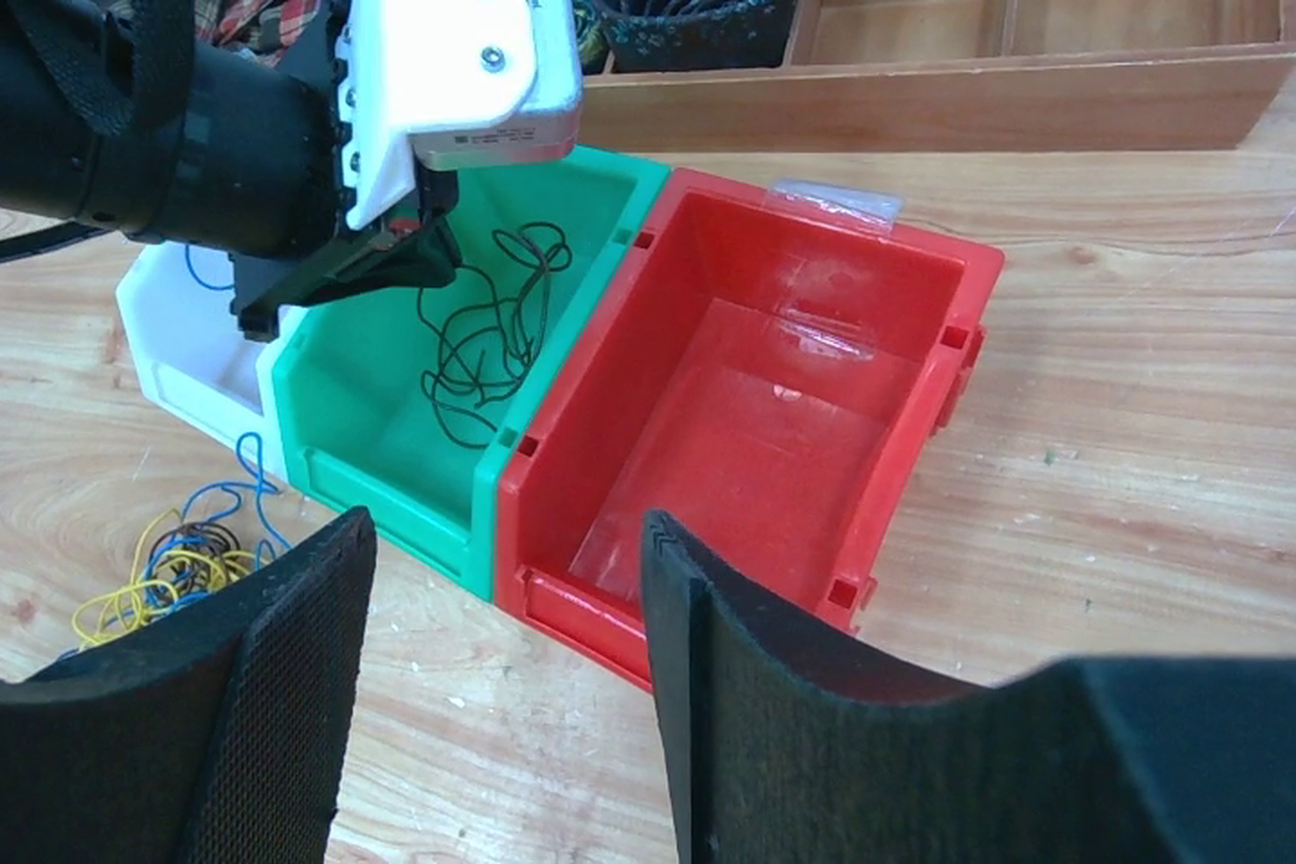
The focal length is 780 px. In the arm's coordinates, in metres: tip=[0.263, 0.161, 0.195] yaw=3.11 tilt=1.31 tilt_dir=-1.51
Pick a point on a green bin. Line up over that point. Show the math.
Green bin: pixel (342, 440)
Spot straight below the gripper: (678, 658)
Gap right in the picture ~ -0.145 m
Gap up in the picture ~ 0.100 m
Picture right, in the arm's axes = (cos(yaw), sin(yaw)) = (cos(3.11), sin(3.11)) = (-1.000, 0.032)
Picture up, in the arm's axes = (-sin(yaw), cos(yaw)) = (-0.032, -1.000)
Move = gap right * picture right + gap up * picture up = -0.145 * (-1.000, 0.032) + 0.100 * (-0.032, -1.000) = (0.142, -0.105) m
New position = tip + move = (0.263, 0.161) + (0.142, -0.105) = (0.405, 0.056) m
Length of the move = sqrt(0.142**2 + (-0.105)**2) = 0.177 m
Lined up already (within 0.02 m)? 0.177 >= 0.02, so no
